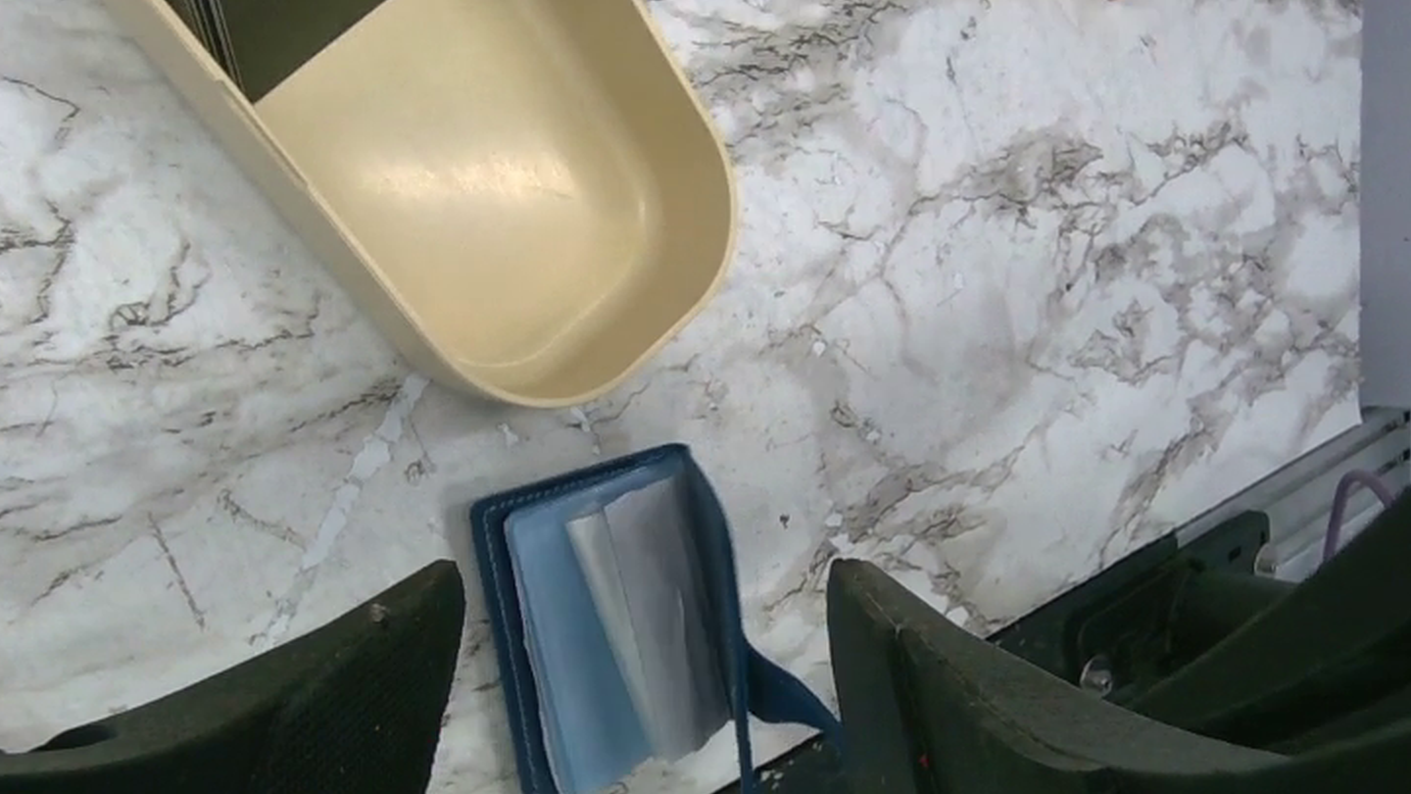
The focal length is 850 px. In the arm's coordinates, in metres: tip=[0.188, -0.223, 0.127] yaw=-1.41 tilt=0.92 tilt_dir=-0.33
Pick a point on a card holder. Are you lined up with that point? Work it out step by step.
Card holder: pixel (565, 657)
Going straight down, the gripper lands at: (441, 501)
Offset right in the image ≈ 0.034 m
Offset up in the image ≈ -0.049 m
Image right, in the arm's axes = (cos(yaw), sin(yaw)) = (cos(-1.41), sin(-1.41)) = (0.160, -0.987)
Image up, in the arm's axes = (-sin(yaw), cos(yaw)) = (0.987, 0.160)
Move = offset right × image right + offset up × image up = 0.034 × (0.160, -0.987) + (-0.049) × (0.987, 0.160) = (-0.043, -0.041) m
Target = tip + move = (0.188, -0.223) + (-0.043, -0.041) = (0.145, -0.264) m
Distance to move = √((-0.043)² + (-0.041)²) = 0.059 m
Lined up (within 0.02 m)? 0.059 ≥ 0.02, so no
